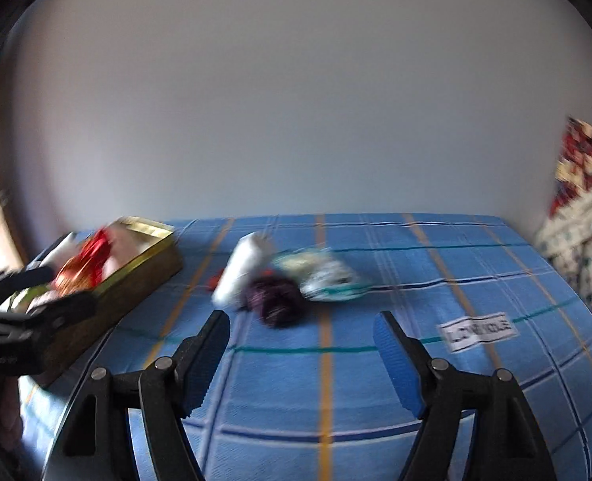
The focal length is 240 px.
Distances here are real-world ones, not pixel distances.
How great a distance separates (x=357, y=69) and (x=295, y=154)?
0.572 feet

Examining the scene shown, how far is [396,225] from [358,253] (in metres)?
0.11

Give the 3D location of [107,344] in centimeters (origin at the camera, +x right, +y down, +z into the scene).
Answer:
(-20.3, 10.9, 18.6)

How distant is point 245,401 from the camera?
15.3 centimetres

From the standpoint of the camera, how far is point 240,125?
0.36 meters

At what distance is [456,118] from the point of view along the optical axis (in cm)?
30.9

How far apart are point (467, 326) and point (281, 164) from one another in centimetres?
35.0

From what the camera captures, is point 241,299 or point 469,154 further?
point 469,154

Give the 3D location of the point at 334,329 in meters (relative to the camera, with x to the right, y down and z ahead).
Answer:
(0.035, 0.082, 0.212)

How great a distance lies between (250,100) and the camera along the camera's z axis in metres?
0.34

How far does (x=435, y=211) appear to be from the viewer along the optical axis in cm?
39.7

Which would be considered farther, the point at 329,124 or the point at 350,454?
the point at 329,124

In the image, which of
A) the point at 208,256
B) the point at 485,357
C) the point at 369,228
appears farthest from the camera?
the point at 369,228

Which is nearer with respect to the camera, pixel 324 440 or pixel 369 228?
pixel 324 440

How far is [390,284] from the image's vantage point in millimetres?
259

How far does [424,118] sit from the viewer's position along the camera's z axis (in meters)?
0.32

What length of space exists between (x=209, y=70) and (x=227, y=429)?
461 mm

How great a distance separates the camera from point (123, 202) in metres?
0.45

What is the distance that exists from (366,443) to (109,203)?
64.1 cm

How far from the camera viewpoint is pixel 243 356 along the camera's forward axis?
19.0cm

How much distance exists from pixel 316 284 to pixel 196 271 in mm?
170

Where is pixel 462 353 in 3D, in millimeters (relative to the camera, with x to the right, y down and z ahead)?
(151, 101, 167)

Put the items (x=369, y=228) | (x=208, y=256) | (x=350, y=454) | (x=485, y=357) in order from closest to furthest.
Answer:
(x=350, y=454), (x=485, y=357), (x=208, y=256), (x=369, y=228)
